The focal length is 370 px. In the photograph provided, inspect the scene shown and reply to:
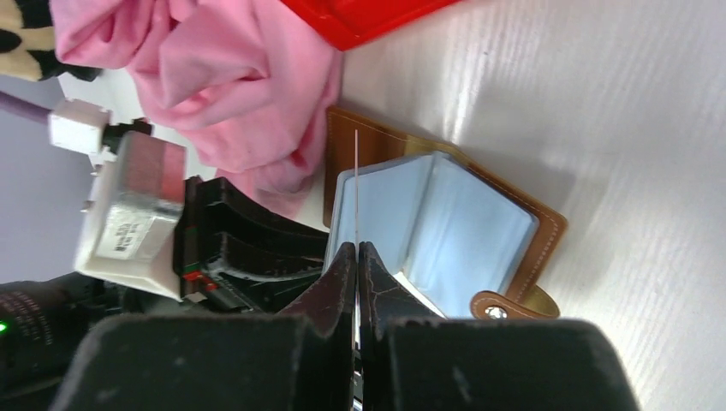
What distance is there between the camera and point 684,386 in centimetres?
18.4

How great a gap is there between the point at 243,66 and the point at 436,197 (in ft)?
0.441

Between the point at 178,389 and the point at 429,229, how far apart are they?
0.204m

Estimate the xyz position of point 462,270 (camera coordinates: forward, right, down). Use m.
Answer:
(0.217, 0.060, 0.037)

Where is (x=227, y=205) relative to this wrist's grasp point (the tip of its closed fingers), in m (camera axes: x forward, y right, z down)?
(0.054, -0.072, -0.017)

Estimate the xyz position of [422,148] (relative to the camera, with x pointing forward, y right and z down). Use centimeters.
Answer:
(21.2, 3.5, -3.3)

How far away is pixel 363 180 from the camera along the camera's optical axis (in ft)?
0.587

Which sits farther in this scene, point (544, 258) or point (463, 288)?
point (463, 288)

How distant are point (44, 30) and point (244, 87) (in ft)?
0.980

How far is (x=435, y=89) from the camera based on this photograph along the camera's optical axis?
0.201 m

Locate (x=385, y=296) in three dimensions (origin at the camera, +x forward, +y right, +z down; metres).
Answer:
(0.089, 0.006, 0.021)

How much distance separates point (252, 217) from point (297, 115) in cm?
6.6

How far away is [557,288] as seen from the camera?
0.204 m

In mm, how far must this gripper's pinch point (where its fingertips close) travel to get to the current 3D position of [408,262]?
104

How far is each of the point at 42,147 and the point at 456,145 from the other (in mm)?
676

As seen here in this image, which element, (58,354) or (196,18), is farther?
(196,18)

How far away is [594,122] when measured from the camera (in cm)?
16.2

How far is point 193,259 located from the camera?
7.13 inches

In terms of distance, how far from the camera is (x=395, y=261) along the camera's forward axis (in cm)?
23.8

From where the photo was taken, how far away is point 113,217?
0.133 m

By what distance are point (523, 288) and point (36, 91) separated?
707 mm

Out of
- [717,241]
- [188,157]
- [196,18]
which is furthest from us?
[188,157]

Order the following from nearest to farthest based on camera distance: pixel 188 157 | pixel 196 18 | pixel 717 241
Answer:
1. pixel 717 241
2. pixel 196 18
3. pixel 188 157

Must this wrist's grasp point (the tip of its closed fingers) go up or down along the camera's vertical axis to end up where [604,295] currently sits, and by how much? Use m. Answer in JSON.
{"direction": "down", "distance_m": 0.029}

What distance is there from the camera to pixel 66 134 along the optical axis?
0.154m

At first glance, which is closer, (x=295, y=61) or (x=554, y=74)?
(x=554, y=74)

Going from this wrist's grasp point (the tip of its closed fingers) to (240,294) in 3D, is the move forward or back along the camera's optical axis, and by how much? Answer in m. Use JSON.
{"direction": "forward", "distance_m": 0.049}
